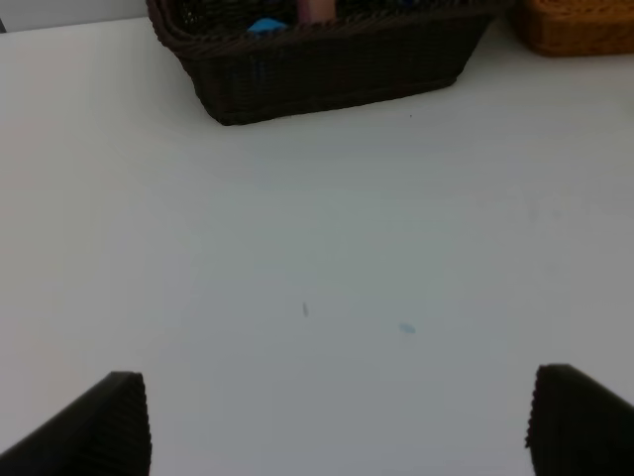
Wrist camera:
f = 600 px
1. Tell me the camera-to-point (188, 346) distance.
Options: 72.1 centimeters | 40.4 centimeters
40.4 centimeters
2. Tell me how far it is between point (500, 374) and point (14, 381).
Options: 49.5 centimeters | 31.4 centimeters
31.4 centimeters
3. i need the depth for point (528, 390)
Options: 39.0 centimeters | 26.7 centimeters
39.0 centimeters
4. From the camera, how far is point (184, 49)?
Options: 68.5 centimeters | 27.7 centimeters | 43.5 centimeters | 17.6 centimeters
43.5 centimeters
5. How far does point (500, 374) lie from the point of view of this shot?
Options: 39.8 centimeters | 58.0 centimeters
39.8 centimeters
